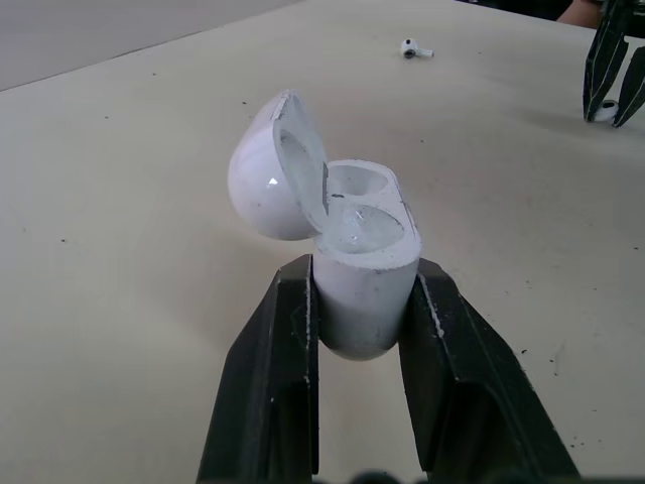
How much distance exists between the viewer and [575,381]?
124mm

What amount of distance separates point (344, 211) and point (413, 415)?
4.0 cm

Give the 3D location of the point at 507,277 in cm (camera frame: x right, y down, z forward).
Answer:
(7.2, 1.4, 15.5)

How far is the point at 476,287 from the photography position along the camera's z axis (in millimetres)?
150

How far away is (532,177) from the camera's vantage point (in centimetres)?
21.2

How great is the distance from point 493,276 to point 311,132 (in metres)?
0.104

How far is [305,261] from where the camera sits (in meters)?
0.087

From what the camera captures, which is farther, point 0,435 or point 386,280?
point 0,435

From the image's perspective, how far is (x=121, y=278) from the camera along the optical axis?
135 mm

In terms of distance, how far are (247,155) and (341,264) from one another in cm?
2.3

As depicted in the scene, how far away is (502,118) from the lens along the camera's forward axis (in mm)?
263

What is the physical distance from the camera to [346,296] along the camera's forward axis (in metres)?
0.071

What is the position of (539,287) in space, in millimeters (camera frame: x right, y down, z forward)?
(84, 18, 153)

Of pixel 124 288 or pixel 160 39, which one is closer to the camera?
pixel 124 288

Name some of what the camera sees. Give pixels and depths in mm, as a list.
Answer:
- white earbud case (358, 273): 67 mm

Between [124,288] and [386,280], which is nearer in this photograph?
[386,280]

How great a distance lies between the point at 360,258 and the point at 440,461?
0.037 m

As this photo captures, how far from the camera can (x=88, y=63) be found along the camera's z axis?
0.270m
